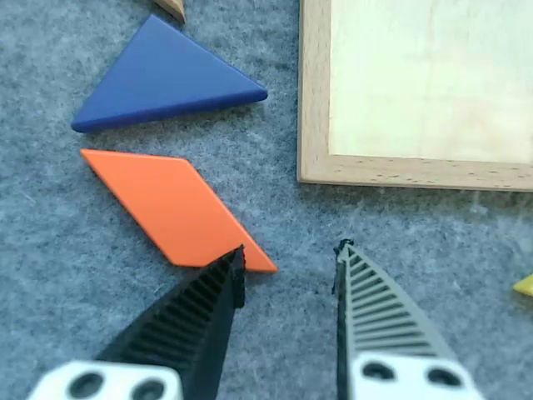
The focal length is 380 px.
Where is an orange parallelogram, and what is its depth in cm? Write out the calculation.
Position in the image: (176, 204)
Edge pixels: (148, 236), (208, 185)
Size in pixels = sqrt((208 - 148)^2 + (236 - 185)^2) = 79 px
Actual size ≈ 2.5 cm
Depth = focal length * actual size / size in pixels = 380 * 2.5 / 79 = 12.0 cm
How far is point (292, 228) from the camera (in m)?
0.133
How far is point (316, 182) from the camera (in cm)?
12.8
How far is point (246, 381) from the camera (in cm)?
12.8
